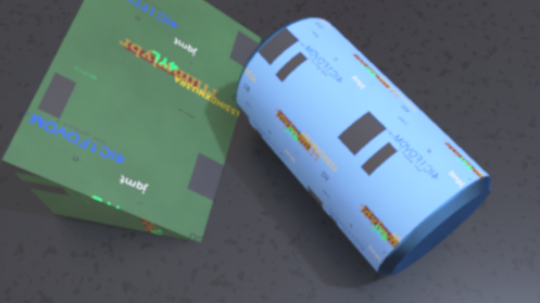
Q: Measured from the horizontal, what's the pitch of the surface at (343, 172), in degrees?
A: Around 49°
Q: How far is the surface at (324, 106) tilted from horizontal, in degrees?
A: Around 25°
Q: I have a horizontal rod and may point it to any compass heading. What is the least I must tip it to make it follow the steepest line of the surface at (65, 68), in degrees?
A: Around 35°
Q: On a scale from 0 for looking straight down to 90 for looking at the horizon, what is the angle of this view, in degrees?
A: Around 31°
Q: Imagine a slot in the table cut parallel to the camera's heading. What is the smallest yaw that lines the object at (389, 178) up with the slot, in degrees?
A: Around 34°
